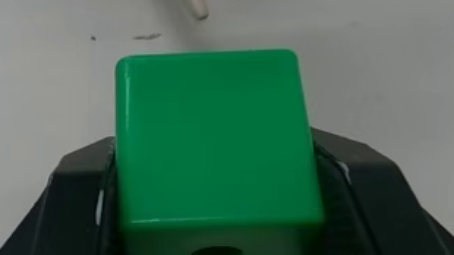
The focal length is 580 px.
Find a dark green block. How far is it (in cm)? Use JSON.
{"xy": [214, 150], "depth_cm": 7.9}
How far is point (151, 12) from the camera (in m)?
0.12
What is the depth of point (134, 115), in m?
0.08
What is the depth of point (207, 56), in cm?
8.7
